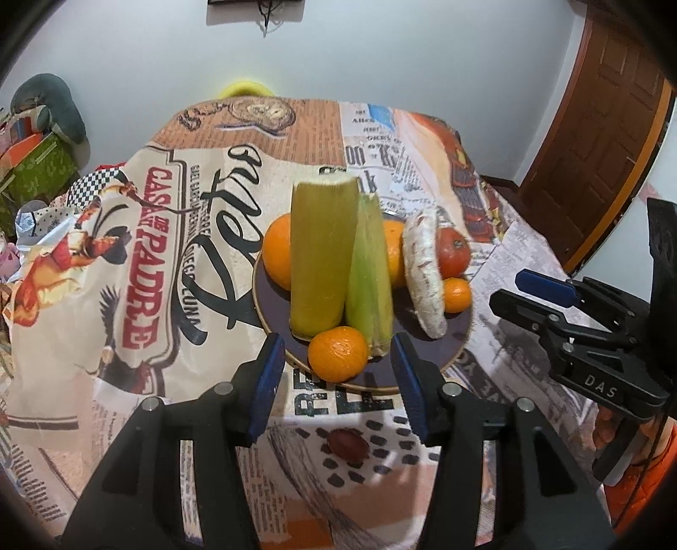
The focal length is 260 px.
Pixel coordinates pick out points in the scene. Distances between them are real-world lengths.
Straight-line distance, the point at x=224, y=364 to the point at x=319, y=191: one hundred thirty-six millimetres.
The point at x=340, y=116 appears at a camera distance of four hundred fifty-eight millimetres.
The estimated depth of the point at x=224, y=364 from the camera is one hundred sixty-six millimetres.
The point at x=226, y=327 has a depth from the camera of one hundred eighty-two millimetres.
